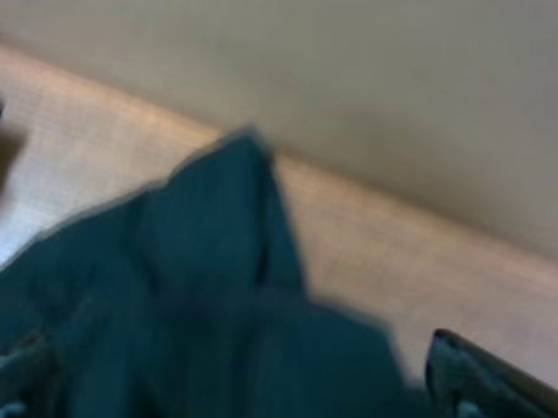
- Which side of the fingers is the cloth located at (145, 325) on, and how far over in centimeters? Tell me briefly.
- Maybe 4.0 cm to the left.
- What's the depth to the cloth located at (145, 325) in centimeters? Tell me briefly.
- 16.1 cm.
